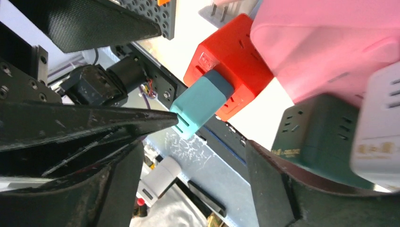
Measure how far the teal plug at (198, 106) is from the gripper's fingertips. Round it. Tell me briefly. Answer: About 3 cm straight-line.
